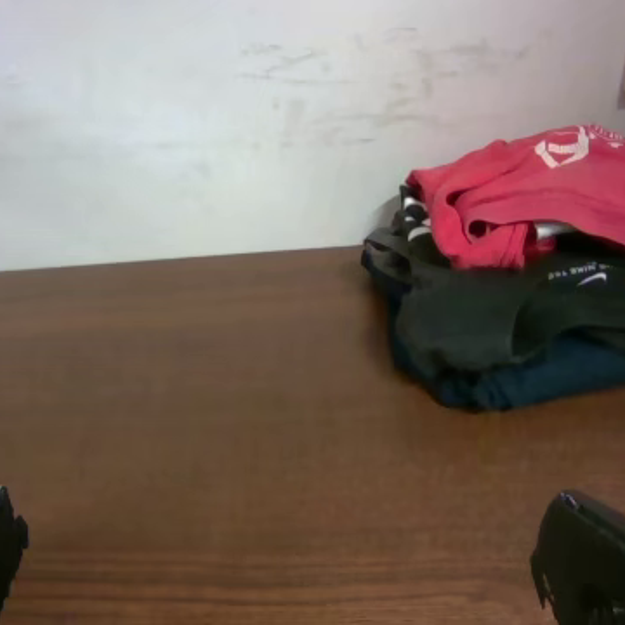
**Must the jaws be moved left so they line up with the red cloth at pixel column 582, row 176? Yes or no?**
No.

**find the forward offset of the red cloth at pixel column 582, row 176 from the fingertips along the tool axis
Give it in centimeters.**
32 centimeters.

